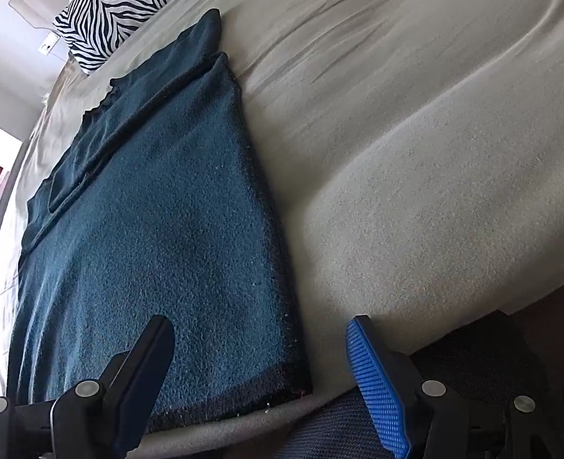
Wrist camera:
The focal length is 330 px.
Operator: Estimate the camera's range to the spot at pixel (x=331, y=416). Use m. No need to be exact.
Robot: 0.15
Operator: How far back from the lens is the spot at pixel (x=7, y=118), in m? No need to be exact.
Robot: 1.65
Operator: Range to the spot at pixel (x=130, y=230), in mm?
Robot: 320
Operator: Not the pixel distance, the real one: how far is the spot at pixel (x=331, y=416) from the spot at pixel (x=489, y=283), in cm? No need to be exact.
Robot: 10
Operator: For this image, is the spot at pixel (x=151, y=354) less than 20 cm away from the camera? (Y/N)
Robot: Y.
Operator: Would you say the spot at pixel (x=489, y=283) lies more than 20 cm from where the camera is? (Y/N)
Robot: N.
